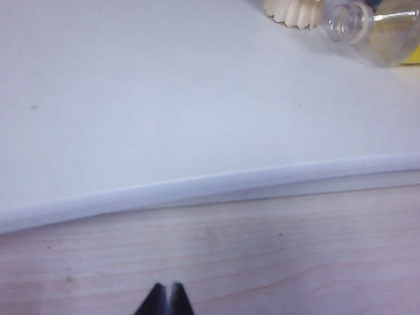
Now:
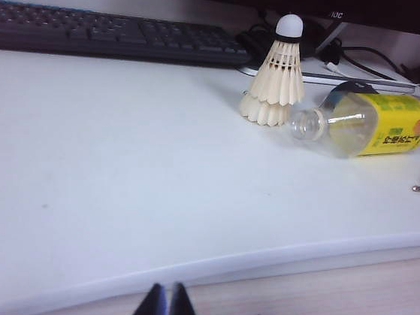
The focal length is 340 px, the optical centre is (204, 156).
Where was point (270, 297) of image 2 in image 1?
[294, 217]
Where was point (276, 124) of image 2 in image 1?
[307, 26]
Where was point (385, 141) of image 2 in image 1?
out of view
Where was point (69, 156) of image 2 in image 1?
[61, 53]
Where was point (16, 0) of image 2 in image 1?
out of view
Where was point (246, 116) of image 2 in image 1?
[272, 16]
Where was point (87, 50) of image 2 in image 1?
out of view
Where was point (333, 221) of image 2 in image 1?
[373, 135]
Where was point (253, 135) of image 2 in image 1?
[280, 38]
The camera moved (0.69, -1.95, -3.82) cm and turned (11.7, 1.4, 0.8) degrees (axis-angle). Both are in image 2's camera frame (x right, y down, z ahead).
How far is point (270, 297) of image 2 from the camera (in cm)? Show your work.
Same point in image 1: (294, 217)
Lens distortion: small
With the camera's turn undone = (294, 217) rotated by (-11.7, -1.4, -0.8) degrees = (292, 291)
Parallax in x = 292 - 270 = 22 px
Pixels from centre = 292 - 204 = 88 px
Depth = (focal length * move right - pixels from centre * move ahead) / parallax = (340 * 0.69 - 88 * (-3.82)) / 22 = (234.6 - (-336.16)) / 22 = 570.76 / 22 = 25.9 cm
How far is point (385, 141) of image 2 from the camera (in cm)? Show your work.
Same point in image 1: out of view, so can't triangulate
Estimated depth: about 35.3 cm
